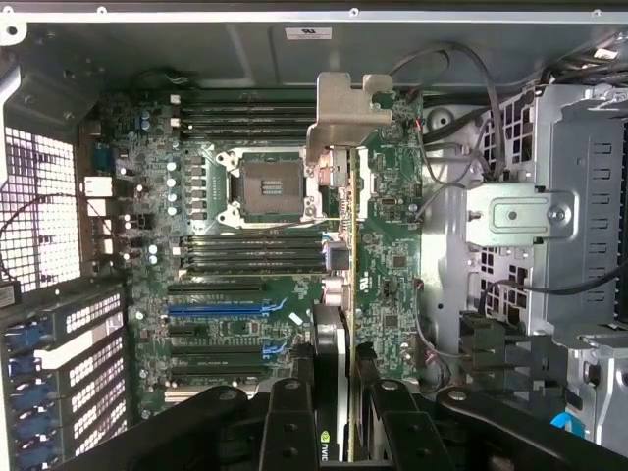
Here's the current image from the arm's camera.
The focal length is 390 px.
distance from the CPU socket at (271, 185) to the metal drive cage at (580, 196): 25.6cm.
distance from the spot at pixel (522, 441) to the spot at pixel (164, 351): 35.5cm.
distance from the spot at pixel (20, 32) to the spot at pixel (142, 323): 25.4cm.
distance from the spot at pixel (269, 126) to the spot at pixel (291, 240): 10.9cm.
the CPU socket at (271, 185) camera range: 36.3cm.
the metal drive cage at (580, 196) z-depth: 29.6cm.
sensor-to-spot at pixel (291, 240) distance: 36.8cm.
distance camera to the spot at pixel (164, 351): 37.5cm.
